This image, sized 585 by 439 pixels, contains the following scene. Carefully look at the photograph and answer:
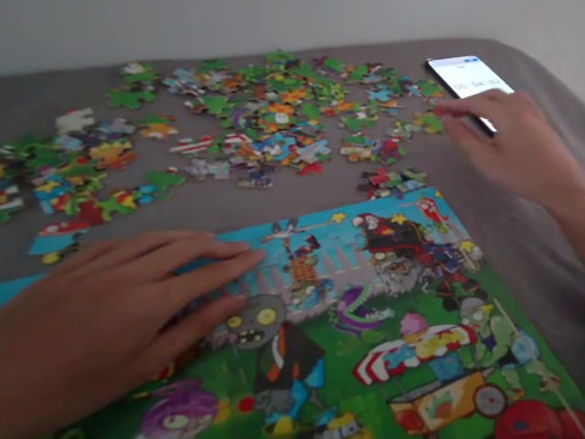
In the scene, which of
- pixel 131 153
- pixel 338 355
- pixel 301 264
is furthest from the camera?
pixel 131 153

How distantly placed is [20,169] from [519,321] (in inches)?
14.70

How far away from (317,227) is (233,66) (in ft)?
0.80

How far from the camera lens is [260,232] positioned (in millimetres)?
305

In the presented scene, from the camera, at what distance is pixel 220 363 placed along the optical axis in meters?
0.27

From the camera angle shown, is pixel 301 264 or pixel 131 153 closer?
pixel 301 264

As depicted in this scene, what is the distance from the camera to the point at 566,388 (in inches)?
9.27

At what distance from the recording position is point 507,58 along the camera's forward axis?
39.8 centimetres

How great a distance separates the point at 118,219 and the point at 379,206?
183 millimetres

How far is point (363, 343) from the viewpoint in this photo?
263mm

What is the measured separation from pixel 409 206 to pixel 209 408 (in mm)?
195

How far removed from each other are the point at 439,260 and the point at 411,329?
0.209ft

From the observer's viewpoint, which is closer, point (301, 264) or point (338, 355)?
point (338, 355)

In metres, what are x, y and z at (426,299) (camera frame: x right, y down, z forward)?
(0.091, 0.073, 0.273)

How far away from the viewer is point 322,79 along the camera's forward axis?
1.270 feet

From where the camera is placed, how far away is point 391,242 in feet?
0.97

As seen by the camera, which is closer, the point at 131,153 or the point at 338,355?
the point at 338,355

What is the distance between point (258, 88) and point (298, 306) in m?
0.27

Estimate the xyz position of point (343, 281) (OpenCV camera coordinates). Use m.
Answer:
(0.036, 0.055, 0.285)

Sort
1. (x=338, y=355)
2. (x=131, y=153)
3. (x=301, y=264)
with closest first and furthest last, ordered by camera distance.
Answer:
(x=338, y=355), (x=301, y=264), (x=131, y=153)

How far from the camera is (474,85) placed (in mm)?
366

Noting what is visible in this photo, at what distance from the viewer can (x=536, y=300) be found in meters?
0.27

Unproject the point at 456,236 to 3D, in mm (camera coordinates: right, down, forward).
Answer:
(124, 21, 293)
